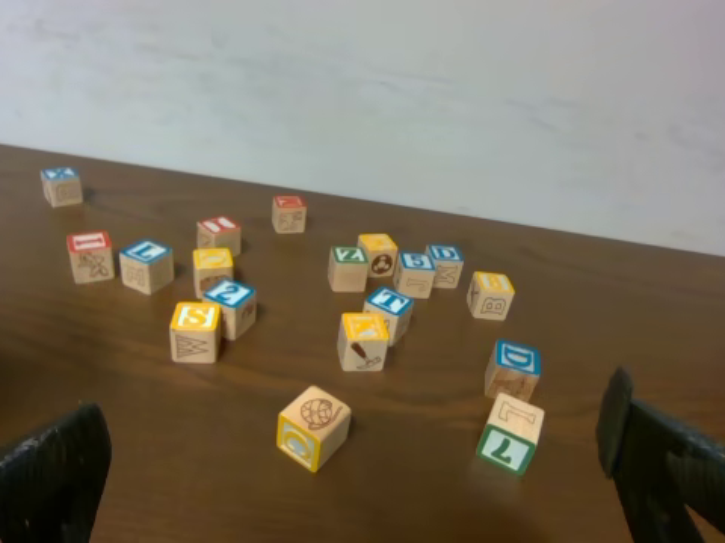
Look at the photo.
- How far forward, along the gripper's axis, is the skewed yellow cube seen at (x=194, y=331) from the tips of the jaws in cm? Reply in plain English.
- The along-axis distance from the fingertips to the skewed yellow cube seen at (x=194, y=331) works out to 20.4cm.
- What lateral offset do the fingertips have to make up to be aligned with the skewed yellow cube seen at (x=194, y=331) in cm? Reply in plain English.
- The side offset from the fingertips to the skewed yellow cube seen at (x=194, y=331) works out to 10.5cm to the left.
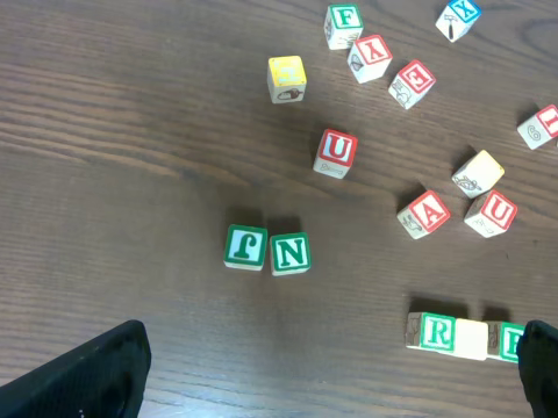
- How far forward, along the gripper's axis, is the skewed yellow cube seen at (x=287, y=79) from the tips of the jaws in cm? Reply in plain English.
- The along-axis distance from the fingertips to the skewed yellow cube seen at (x=287, y=79) works out to 28.7cm.
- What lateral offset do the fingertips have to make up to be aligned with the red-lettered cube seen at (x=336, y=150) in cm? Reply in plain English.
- The side offset from the fingertips to the red-lettered cube seen at (x=336, y=150) works out to 0.5cm to the right.
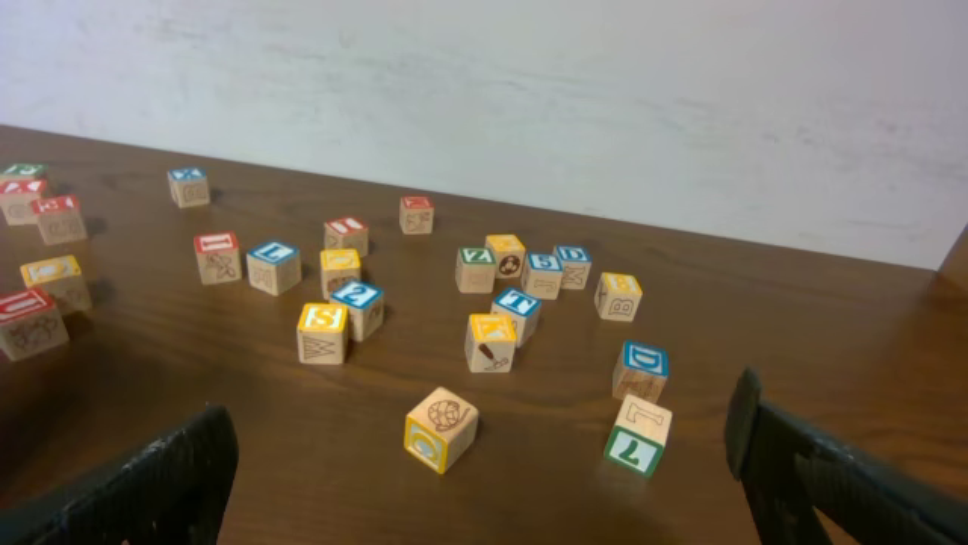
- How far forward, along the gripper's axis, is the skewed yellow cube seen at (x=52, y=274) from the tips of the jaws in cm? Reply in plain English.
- The along-axis distance from the fingertips to the skewed yellow cube seen at (x=52, y=274) works out to 22.7cm.
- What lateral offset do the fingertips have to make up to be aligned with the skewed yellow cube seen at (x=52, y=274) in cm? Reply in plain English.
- The side offset from the fingertips to the skewed yellow cube seen at (x=52, y=274) works out to 29.4cm to the left.
